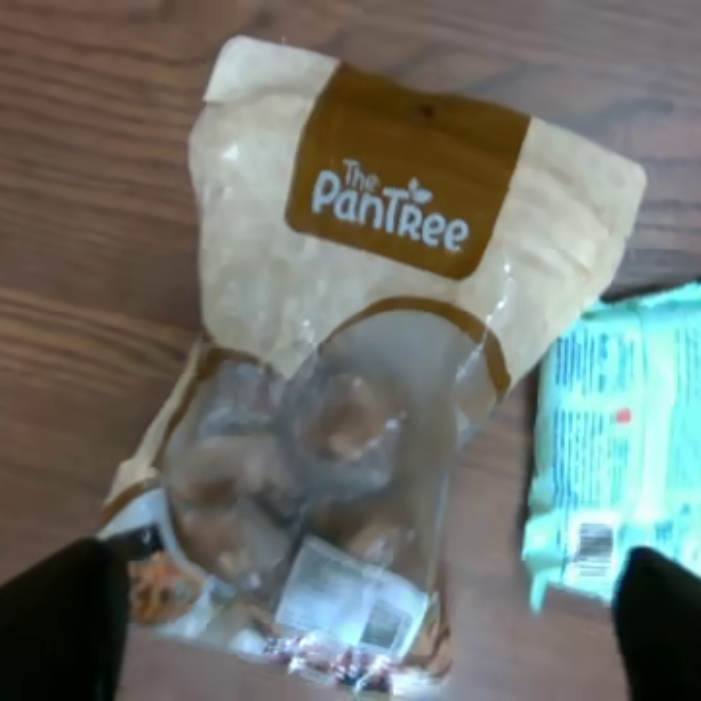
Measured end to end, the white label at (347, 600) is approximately 4.8 centimetres.
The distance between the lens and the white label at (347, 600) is 22.2 centimetres.
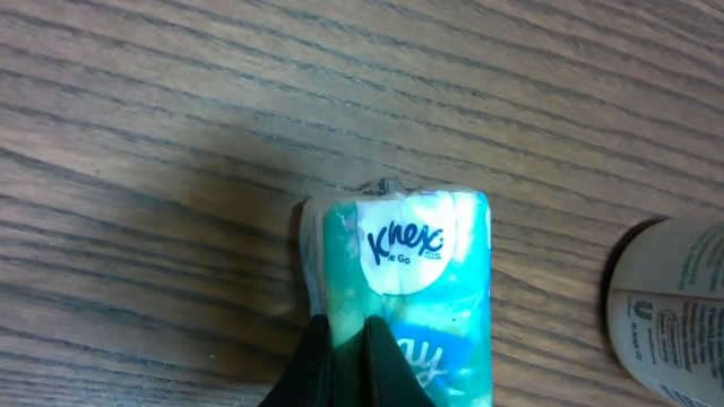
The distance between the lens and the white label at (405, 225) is 8.4 centimetres.
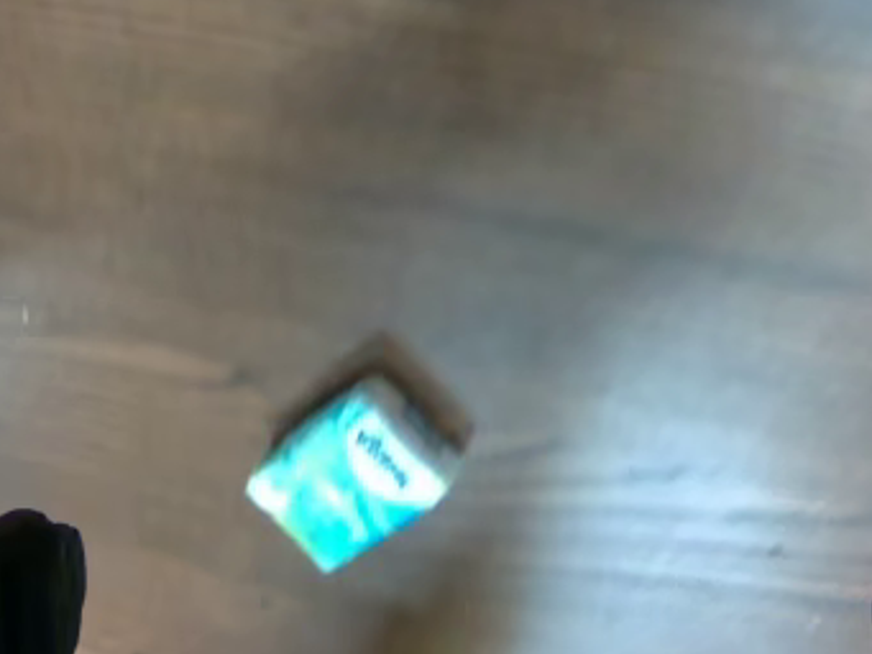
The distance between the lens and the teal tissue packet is 32.2 centimetres.
